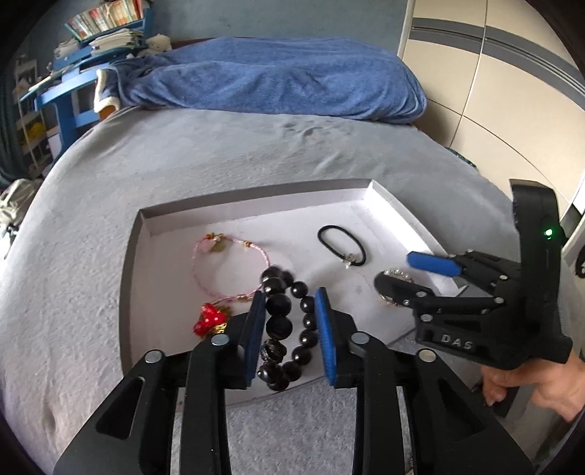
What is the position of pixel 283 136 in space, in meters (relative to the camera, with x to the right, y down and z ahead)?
(-0.019, -0.233, 0.463)

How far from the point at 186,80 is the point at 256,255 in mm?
792

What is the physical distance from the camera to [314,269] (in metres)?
0.211

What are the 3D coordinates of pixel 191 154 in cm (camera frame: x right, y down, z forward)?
(-18.4, -15.9, 36.2)

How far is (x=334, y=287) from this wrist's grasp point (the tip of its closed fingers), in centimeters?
7.9

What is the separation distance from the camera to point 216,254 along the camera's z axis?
209mm

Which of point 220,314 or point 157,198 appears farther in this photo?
point 157,198

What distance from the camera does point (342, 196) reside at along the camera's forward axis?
28.6cm

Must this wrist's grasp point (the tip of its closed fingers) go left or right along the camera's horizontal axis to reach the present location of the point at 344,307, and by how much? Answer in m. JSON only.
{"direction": "right", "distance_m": 0.045}

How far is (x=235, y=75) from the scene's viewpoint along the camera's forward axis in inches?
25.27

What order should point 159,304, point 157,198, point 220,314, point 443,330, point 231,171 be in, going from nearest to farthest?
point 443,330 < point 220,314 < point 159,304 < point 157,198 < point 231,171

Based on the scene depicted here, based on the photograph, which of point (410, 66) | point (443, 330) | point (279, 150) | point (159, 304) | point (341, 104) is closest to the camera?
point (443, 330)

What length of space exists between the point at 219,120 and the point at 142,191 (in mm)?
385

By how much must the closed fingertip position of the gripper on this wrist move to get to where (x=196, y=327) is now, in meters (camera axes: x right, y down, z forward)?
(-0.066, 0.025, 0.006)

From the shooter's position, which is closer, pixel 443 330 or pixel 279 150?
pixel 443 330

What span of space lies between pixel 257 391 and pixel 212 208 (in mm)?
179

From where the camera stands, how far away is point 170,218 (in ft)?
0.691

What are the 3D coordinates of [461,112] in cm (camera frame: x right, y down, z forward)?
(109.4, -83.8, 96.6)

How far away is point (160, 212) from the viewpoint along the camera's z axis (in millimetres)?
202

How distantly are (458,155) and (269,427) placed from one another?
1490 millimetres

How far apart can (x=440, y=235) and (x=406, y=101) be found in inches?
29.41

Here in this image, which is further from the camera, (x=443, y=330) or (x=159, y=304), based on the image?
(x=159, y=304)

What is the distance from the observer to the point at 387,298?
18.6cm

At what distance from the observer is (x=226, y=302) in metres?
0.175

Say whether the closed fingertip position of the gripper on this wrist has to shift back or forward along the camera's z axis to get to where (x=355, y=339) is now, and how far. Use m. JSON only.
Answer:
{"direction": "back", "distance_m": 0.057}

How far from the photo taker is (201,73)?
0.609 metres

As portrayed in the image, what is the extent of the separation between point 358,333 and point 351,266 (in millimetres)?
146
